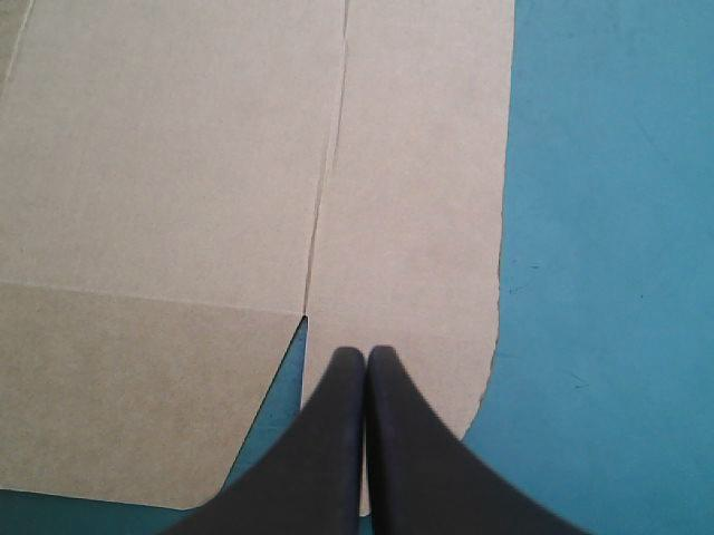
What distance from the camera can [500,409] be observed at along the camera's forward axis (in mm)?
279

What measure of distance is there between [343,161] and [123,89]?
0.430ft

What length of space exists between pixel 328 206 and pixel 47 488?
7.53 inches

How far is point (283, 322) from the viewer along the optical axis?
283 millimetres

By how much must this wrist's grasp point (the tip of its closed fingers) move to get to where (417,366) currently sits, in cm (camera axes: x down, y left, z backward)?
(3.1, -3.0, -15.9)

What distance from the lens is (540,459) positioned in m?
0.273

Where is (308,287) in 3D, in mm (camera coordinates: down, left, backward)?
(24, 25, -290)

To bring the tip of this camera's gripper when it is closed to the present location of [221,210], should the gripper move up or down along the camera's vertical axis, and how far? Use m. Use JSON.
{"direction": "up", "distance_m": 0.049}

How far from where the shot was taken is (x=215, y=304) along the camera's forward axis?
0.284 m

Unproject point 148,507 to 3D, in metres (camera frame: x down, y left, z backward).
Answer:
(0.124, 0.097, -0.260)

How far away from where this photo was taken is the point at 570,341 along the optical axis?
0.289 meters

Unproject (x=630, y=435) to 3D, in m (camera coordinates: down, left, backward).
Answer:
(0.097, -0.138, -0.278)

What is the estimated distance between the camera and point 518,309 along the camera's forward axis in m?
0.293

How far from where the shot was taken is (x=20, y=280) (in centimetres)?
28.5

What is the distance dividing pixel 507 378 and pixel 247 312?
13.7 cm

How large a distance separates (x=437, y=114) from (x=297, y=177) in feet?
0.293

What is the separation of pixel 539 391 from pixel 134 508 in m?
0.204

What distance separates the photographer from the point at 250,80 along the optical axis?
32.1 cm

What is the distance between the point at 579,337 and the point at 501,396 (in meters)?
0.053

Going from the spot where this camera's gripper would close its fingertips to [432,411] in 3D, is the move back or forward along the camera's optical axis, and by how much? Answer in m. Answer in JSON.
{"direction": "back", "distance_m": 0.031}

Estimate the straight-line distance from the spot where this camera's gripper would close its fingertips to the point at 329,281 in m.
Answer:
0.170

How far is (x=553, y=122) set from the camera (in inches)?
12.60
